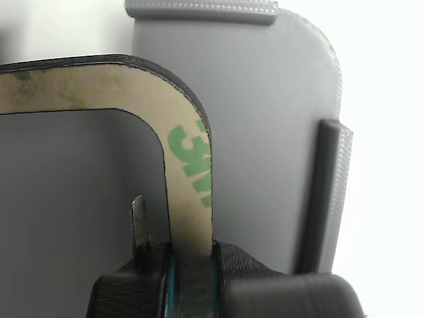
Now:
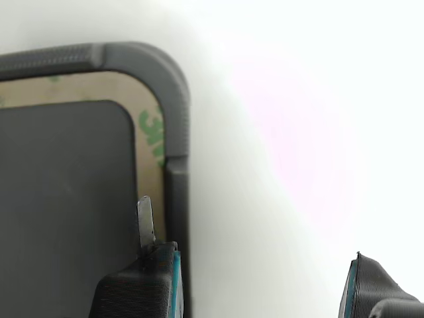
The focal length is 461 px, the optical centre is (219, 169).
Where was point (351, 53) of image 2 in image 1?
out of view
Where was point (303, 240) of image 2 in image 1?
[398, 220]
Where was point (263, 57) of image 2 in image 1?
[384, 46]
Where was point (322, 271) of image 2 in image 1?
[409, 252]
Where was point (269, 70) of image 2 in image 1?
[388, 59]
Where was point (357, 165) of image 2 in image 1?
out of view
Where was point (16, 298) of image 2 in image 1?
[127, 255]
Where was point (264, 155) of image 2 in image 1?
[376, 135]
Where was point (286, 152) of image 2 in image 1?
[395, 135]
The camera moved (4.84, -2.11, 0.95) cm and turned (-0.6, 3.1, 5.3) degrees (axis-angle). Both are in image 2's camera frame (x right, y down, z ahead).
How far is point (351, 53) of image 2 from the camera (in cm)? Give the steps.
Match in image 1: out of view, so can't triangulate
Depth: about 21.7 cm
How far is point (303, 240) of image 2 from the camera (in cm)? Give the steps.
Match in image 1: (398, 220)
Lens distortion: too large to triangulate
Depth: about 24.7 cm
